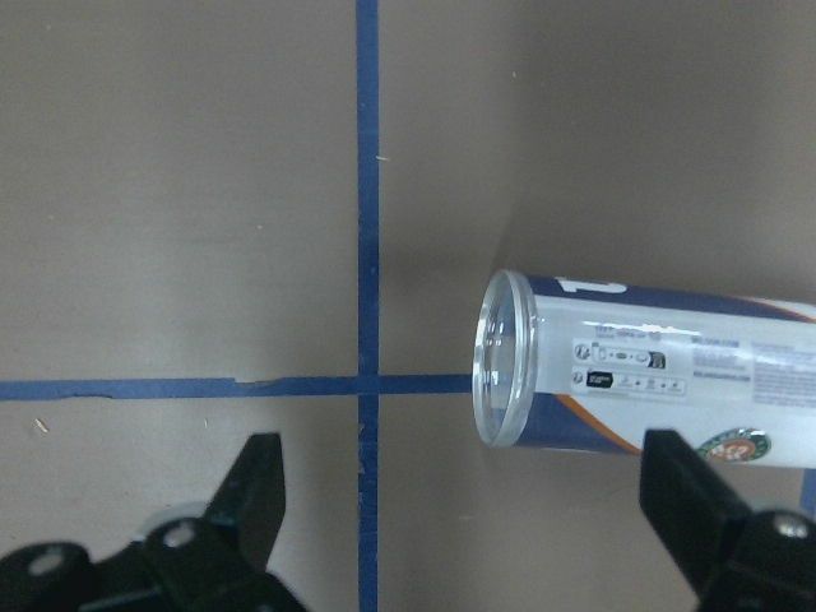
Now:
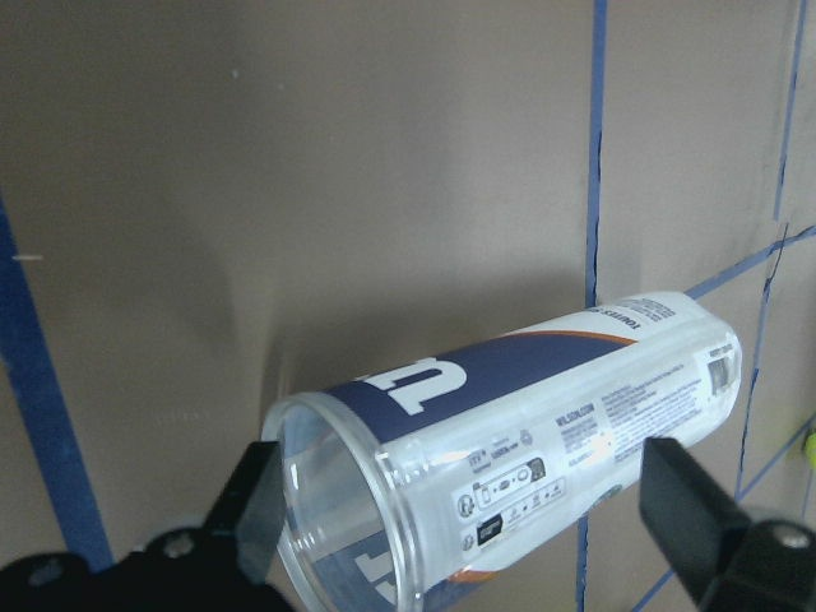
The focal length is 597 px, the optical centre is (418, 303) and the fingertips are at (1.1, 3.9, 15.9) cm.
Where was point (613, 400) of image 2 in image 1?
[766, 350]
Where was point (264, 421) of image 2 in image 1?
[486, 289]
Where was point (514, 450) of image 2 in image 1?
[639, 338]
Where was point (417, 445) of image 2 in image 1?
[559, 304]
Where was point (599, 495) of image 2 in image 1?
[731, 426]
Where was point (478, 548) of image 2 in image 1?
[586, 388]
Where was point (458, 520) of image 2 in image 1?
[573, 358]
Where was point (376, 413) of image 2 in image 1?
[541, 284]
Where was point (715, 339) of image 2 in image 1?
out of view
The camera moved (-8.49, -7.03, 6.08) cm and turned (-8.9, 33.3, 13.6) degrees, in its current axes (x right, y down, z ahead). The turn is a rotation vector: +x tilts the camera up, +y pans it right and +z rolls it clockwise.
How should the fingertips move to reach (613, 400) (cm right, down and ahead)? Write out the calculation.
Same point in image 1: (766, 350)
Lens distortion: small
Corrected for the turn = (766, 350) rotated by (8.9, -33.3, -13.6) degrees = (380, 221)
Parallax in x = 380 - 613 = -233 px
Pixels from centre = 380 - 418 = -38 px
Depth = (focal length * move right - pixels from centre * move ahead) / parallax = (597 * (-8.49) - (-38) * 6.08) / (-233) = (-5068.53 - (-231.04)) / (-233) = -4837.49 / (-233) = 20.8 cm
Right of the camera = (x - centre x) * depth / focal length = (613 - 418) * 20.8 / 597 = 6.8 cm
Down from the camera = (y - centre y) * depth / focal length = (400 - 303) * 20.8 / 597 = 3.4 cm
Offset = (right, down, depth) - fingertips = (6.8, 3.4, 20.8) - (1.1, 3.9, 15.9) = (5.7, -0.5, 4.9) cm
If I closed now, would that point be between the fingertips? no
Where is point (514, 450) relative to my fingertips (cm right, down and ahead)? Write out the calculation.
Same point in image 1: (639, 338)
Lens distortion: small
Corrected for the turn = (639, 338) rotated by (8.9, -33.3, -13.6) degrees = (274, 234)
Parallax in x = 274 - 514 = -240 px
Pixels from centre = 274 - 418 = -144 px
Depth = (focal length * move right - pixels from centre * move ahead) / parallax = (597 * (-8.49) - (-144) * 6.08) / (-240) = (-5068.53 - (-875.52)) / (-240) = -4193.01 / (-240) = 17.5 cm
Right of the camera = (x - centre x) * depth / focal length = (514 - 418) * 17.5 / 597 = 2.8 cm
Down from the camera = (y - centre y) * depth / focal length = (450 - 303) * 17.5 / 597 = 4.3 cm
Offset = (right, down, depth) - fingertips = (2.8, 4.3, 17.5) - (1.1, 3.9, 15.9) = (1.7, 0.4, 1.6) cm
If I closed now, would that point be between the fingertips? maybe
